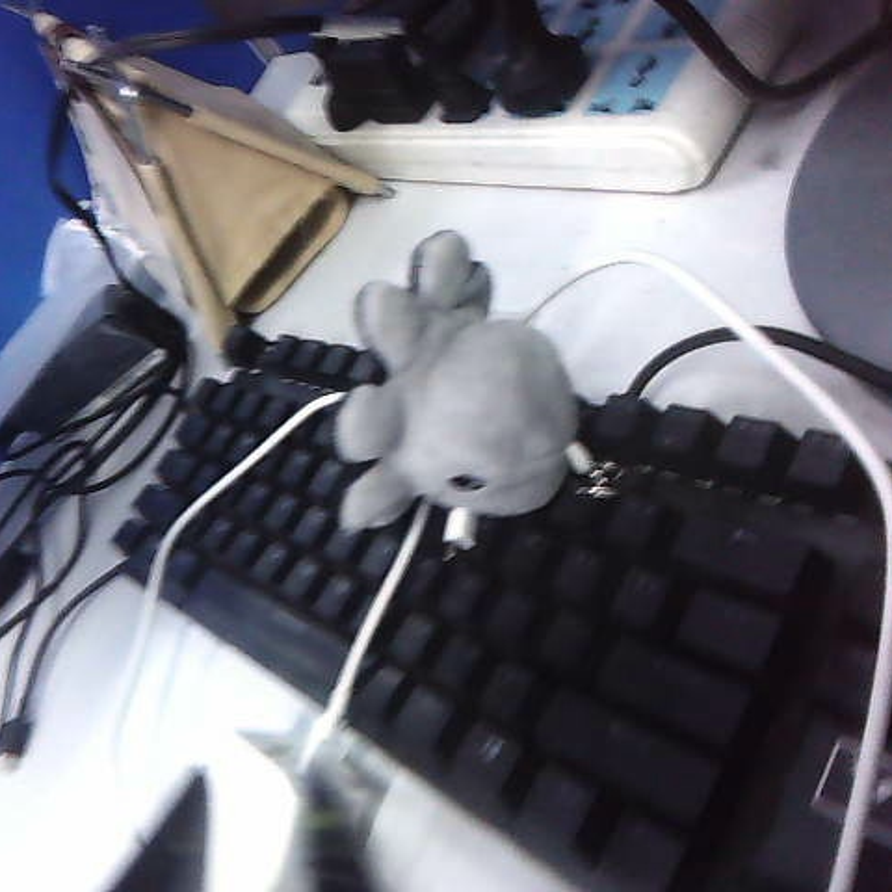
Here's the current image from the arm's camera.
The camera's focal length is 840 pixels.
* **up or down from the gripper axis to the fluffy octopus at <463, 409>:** down
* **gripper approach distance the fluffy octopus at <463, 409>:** 13 centimetres
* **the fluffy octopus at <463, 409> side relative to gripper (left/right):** right
